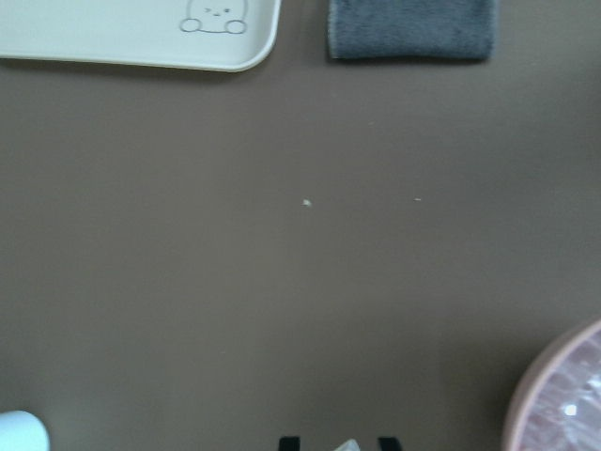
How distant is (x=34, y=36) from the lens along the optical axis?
0.406 m

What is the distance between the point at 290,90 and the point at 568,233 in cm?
23.0

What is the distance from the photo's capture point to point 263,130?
352 millimetres

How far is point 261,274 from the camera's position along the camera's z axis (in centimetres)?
34.2

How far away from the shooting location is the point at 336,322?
12.84 inches

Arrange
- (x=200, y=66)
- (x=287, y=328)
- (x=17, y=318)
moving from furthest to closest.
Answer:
(x=17, y=318) → (x=200, y=66) → (x=287, y=328)

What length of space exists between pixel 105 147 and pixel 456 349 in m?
0.330

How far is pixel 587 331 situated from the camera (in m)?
0.207

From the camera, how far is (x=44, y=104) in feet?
1.303

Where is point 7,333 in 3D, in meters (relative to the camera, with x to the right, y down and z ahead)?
(-0.262, 0.097, 0.384)

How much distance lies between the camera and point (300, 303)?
333 millimetres

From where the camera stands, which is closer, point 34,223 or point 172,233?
point 172,233

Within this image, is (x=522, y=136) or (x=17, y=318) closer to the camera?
(x=522, y=136)

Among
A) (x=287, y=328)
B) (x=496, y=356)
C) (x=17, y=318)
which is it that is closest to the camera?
(x=496, y=356)

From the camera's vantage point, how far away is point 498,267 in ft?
1.007

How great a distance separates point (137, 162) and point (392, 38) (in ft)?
0.757

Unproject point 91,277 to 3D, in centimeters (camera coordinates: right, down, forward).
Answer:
(-18.0, 4.6, 37.2)

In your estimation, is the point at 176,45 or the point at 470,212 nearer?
the point at 470,212

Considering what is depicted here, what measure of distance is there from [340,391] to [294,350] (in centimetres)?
4.5

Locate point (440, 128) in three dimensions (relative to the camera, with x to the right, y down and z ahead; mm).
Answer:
(104, -72, 324)

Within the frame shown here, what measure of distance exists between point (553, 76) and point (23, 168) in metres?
0.446

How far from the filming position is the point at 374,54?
330mm

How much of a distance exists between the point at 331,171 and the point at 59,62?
0.904 ft
